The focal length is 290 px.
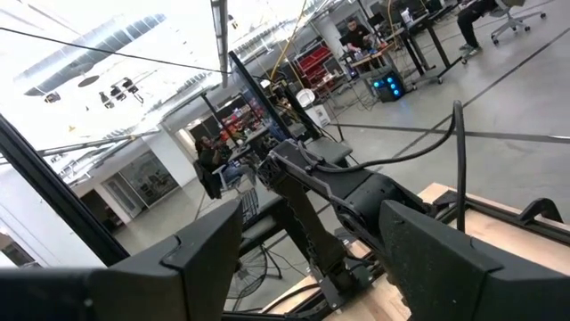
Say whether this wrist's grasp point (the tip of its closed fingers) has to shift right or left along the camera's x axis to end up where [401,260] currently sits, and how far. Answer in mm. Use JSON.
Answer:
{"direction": "right", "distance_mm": 25}

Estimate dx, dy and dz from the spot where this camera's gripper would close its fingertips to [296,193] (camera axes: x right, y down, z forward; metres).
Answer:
(0.011, 0.044, 0.469)

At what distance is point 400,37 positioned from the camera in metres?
4.34

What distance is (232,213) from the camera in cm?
9.2

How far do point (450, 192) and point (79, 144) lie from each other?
460.0 centimetres

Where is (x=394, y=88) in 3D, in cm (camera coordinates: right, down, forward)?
(179.4, -121.2, 476.9)

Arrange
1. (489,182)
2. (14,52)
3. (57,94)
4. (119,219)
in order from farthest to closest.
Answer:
(119,219) > (57,94) > (14,52) > (489,182)

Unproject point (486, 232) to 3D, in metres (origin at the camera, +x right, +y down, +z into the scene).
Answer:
(0.449, 0.156, 0.641)

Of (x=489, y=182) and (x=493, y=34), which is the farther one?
(x=493, y=34)

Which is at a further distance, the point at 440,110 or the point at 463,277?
the point at 440,110

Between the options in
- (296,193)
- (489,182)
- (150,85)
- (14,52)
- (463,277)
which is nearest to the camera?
(463,277)

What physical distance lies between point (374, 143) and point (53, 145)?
4159mm

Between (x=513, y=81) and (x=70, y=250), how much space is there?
17.571ft

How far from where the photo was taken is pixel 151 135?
4744mm

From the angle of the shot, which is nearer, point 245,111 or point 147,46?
point 147,46

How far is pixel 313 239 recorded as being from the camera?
0.64 meters

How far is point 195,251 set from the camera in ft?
0.22

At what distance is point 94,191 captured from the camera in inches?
183.28

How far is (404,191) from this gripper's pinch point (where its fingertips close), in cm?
26.2

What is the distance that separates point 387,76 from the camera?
4.77m

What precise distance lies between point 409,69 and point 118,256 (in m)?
5.33

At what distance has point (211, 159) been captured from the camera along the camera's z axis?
3.78m

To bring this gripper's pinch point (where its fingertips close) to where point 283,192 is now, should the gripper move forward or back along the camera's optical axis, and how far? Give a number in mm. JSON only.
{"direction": "forward", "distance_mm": 452}

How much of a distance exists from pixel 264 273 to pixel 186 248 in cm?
259.2

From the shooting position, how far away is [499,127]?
254.3cm

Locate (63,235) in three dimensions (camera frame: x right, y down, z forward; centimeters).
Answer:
(-261.4, 86.6, 339.2)

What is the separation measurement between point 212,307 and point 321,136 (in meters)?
1.58
